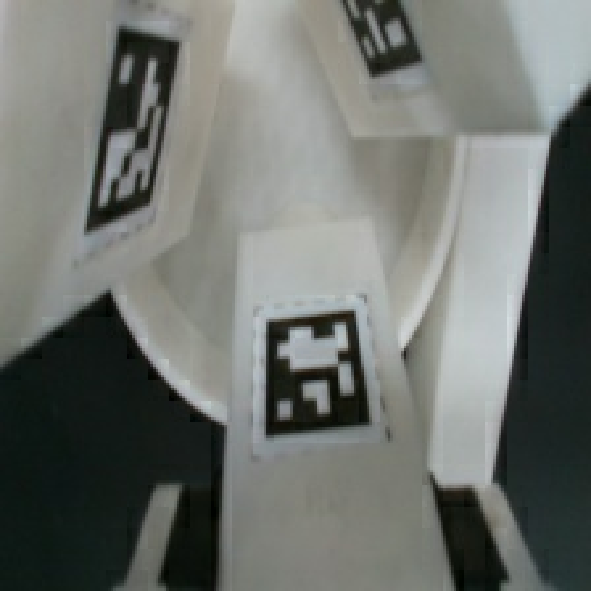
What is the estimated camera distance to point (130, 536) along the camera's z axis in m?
0.17

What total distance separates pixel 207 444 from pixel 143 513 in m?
0.03

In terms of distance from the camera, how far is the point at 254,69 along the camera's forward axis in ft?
0.41

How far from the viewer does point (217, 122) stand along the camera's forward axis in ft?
0.42

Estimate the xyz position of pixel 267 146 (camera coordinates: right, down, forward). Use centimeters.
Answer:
(-1.0, -2.5, 12.8)

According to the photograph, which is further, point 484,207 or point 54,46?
point 484,207

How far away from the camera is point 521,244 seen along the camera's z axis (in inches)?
4.39

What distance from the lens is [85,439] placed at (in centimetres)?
15.7

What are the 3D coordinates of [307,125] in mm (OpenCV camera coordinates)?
(2, -28, 127)

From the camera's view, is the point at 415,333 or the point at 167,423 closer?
the point at 415,333

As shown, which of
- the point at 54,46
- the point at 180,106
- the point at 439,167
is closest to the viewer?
the point at 54,46

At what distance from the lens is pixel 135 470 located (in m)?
0.16

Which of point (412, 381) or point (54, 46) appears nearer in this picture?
point (54, 46)

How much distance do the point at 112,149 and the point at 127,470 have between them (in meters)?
0.11

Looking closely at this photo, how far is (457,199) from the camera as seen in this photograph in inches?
4.34

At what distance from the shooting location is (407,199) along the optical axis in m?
0.13

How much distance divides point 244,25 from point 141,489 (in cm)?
10.6

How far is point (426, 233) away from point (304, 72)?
4.4 cm

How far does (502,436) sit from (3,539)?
7.76 inches

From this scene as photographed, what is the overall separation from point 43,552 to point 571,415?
0.680 ft

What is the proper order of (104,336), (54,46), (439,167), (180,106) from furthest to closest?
1. (104,336)
2. (439,167)
3. (180,106)
4. (54,46)

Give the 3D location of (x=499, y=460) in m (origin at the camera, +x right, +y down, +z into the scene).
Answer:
(0.076, 0.036, 0.159)

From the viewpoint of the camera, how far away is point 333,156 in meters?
0.13
